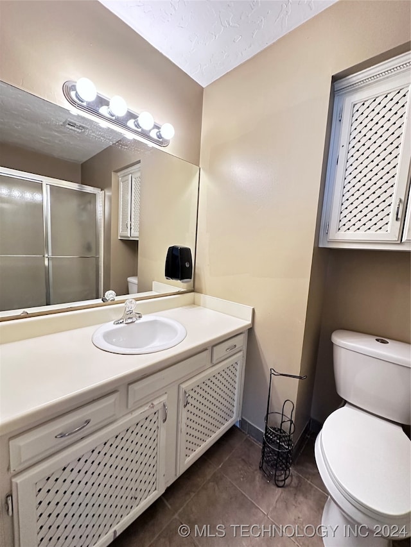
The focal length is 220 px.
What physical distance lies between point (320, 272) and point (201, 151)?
4.00 ft

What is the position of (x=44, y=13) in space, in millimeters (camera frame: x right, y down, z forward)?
(-688, -1114, 947)

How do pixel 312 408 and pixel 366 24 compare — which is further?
pixel 312 408

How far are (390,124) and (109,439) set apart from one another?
68.9 inches

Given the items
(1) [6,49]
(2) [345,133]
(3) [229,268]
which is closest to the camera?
(1) [6,49]

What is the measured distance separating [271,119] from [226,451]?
2.02 meters

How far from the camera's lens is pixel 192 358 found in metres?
1.08

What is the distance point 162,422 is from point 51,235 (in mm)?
1050

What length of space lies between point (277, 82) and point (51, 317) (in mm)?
1741

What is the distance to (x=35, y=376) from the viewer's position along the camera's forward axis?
29.6 inches

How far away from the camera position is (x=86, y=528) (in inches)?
30.6

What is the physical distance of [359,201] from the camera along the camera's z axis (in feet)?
3.63

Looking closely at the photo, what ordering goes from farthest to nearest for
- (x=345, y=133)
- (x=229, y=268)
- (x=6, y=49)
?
1. (x=229, y=268)
2. (x=345, y=133)
3. (x=6, y=49)

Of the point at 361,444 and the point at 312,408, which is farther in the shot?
the point at 312,408

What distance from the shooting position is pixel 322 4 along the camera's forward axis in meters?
1.05

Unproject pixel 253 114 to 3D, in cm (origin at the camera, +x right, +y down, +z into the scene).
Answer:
(29, -97, 136)

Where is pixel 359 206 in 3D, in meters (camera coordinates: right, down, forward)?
(0.77, -0.33, 1.11)

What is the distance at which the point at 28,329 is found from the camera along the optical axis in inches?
40.1

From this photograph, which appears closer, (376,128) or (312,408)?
(376,128)

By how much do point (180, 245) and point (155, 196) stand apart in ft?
1.27

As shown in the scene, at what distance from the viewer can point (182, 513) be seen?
3.44ft

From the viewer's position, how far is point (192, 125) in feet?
5.29

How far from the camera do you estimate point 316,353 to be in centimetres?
149
